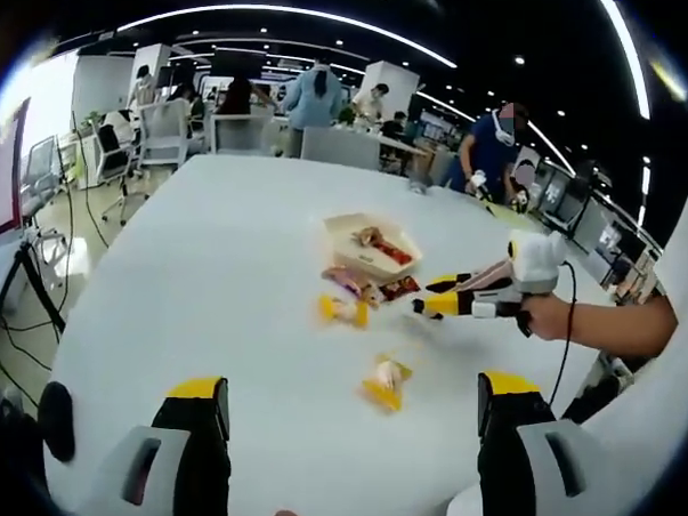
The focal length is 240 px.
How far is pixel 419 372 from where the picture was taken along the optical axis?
0.29 metres

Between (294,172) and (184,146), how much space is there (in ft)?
4.33

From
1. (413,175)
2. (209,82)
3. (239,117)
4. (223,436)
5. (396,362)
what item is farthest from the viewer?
(209,82)

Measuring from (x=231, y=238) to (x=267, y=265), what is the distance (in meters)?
0.11

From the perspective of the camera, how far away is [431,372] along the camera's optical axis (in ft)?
0.95

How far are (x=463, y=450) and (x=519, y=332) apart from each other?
1.022 ft

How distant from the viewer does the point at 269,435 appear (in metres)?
0.18

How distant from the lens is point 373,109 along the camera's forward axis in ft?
11.50

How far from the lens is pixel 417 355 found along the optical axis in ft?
1.02

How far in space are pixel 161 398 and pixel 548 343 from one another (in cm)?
70.0

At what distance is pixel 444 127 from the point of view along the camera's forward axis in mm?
4902

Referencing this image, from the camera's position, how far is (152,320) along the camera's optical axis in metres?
0.24

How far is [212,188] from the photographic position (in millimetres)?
594

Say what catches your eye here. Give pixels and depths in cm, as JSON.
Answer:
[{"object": "tray", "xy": [340, 222], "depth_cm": 53.0}]

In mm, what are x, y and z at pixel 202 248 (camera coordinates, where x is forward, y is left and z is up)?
(386, 257, 19)

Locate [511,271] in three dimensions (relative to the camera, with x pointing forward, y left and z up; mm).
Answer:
(259, -217, -15)

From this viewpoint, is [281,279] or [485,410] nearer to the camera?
[485,410]

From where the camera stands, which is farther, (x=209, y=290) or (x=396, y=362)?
(x=209, y=290)
